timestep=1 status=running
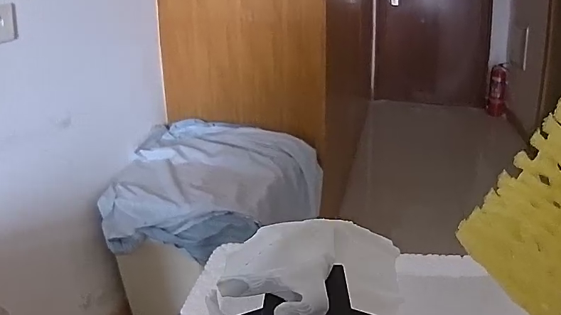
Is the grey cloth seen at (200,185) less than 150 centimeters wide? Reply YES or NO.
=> YES
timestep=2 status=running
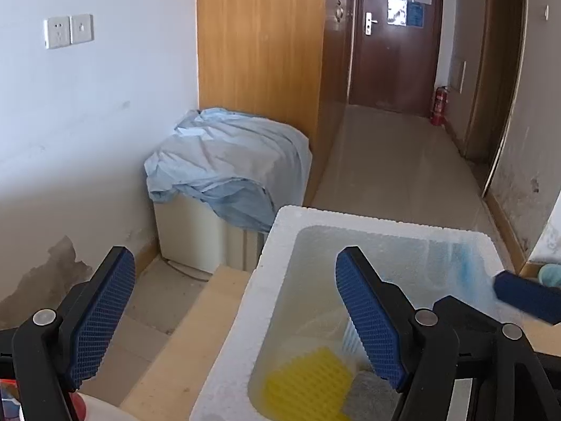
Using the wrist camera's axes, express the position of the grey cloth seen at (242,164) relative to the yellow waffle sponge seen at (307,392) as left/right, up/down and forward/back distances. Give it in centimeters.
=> 2.6 left; 17.4 up; 96.7 forward
